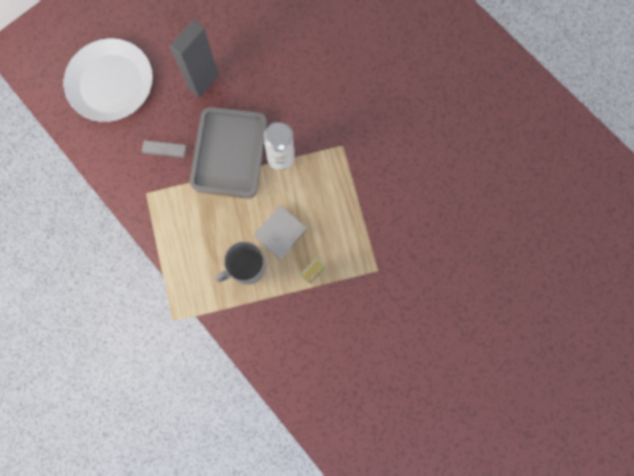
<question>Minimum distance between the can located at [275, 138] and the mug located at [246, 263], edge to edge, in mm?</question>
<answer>168</answer>
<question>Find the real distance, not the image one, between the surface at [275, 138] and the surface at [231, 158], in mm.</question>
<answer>157</answer>
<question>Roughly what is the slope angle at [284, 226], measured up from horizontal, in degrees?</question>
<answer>1</answer>
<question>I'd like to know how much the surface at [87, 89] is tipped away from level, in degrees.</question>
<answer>1</answer>
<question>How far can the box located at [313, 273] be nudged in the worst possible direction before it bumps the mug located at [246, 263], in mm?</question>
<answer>69</answer>
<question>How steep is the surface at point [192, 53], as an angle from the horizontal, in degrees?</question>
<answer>89</answer>
